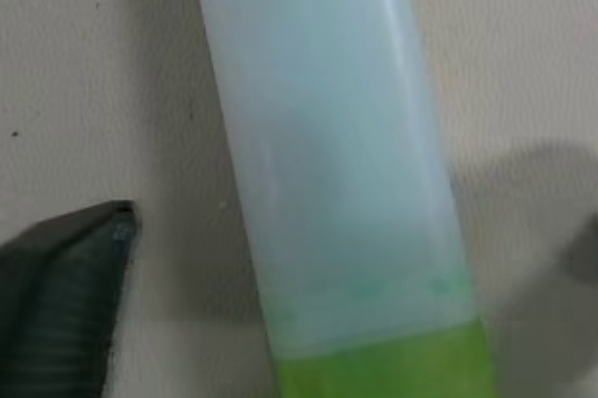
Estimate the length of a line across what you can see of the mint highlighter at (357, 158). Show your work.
Physical span ≈ 2.4 cm
Opposite edges: (237, 185), (440, 140)
Span in the image = √((440 - 237)² + (185 - 140)²) = 208 px
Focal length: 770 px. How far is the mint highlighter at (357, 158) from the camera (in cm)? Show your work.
Depth = focal length · physical span / span in the image = 770 · 2.4 / 208 = 8.9 cm
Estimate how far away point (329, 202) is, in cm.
8.7
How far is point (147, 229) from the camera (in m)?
0.10
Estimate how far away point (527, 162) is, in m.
0.10
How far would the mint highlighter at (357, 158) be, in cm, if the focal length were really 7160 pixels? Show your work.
Depth = focal length · physical span / span in the image = 7160 · 2.4 / 208 = 82.6 cm
